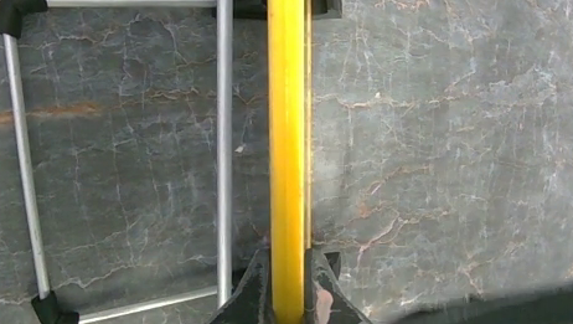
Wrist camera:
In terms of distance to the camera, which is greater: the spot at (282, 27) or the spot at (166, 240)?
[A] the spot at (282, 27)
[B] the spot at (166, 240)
B
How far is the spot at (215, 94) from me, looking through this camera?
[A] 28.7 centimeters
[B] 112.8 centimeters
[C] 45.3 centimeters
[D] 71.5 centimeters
A
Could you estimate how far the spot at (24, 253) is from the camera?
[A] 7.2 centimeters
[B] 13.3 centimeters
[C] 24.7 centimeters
C
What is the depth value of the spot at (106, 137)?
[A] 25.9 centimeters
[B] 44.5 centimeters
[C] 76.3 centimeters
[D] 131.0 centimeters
A
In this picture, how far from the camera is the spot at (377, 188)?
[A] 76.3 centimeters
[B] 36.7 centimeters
B
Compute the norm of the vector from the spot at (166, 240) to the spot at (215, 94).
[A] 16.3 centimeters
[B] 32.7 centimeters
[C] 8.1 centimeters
C
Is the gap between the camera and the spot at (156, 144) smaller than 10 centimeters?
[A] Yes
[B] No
B
